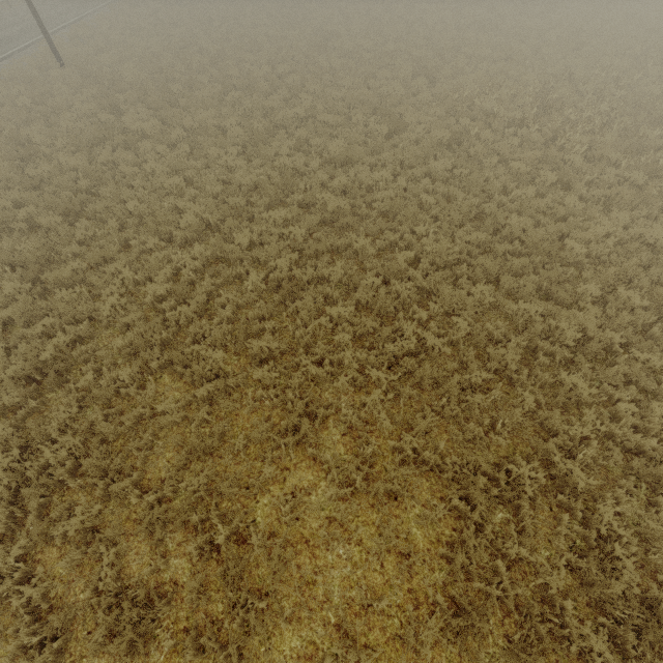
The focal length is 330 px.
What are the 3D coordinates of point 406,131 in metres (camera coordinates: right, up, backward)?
(2.98, 7.95, -13.14)

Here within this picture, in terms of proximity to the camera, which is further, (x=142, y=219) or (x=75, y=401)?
(x=142, y=219)

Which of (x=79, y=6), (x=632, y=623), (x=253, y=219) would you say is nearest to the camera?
(x=632, y=623)

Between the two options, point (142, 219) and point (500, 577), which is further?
point (142, 219)

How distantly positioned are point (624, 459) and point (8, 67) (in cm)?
3177

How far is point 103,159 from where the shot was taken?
464 inches

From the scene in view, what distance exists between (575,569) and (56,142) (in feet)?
62.0

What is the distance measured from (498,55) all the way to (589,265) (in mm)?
16458

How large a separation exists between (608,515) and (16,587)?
8.44m

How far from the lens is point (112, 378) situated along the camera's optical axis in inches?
264

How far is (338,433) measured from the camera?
20.3 ft

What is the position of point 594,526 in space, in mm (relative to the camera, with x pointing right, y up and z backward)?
(3992, -2968, -5039)

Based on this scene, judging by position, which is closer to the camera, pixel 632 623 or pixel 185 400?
pixel 632 623

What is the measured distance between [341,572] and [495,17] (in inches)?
1311

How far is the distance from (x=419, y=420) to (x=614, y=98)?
57.3 feet

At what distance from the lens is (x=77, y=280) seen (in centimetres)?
836

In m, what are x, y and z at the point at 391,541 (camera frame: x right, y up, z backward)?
(0.91, -3.20, -5.06)

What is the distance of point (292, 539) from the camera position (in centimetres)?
521

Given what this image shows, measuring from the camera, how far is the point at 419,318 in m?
7.57

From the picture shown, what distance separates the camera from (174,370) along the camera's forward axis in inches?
270

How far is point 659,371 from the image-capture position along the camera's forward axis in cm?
686

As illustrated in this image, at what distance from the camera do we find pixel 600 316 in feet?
24.3

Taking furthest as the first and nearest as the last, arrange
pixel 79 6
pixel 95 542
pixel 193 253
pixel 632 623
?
pixel 79 6 > pixel 193 253 > pixel 95 542 > pixel 632 623
